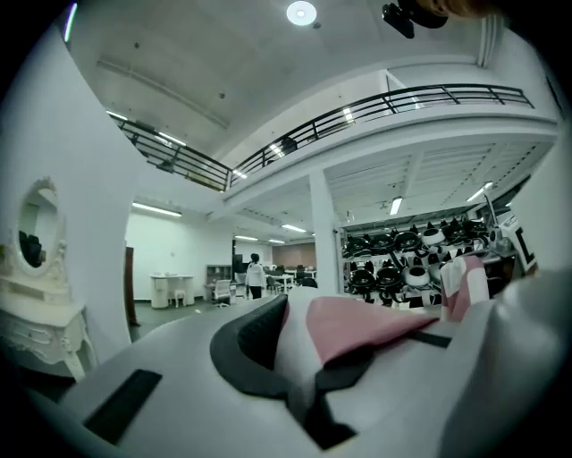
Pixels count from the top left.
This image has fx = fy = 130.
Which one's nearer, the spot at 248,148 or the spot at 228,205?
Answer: the spot at 228,205
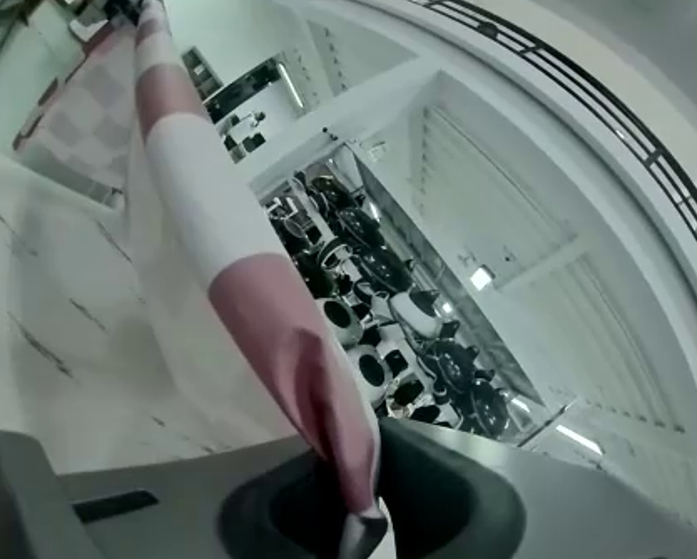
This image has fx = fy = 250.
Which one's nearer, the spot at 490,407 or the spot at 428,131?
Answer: the spot at 490,407
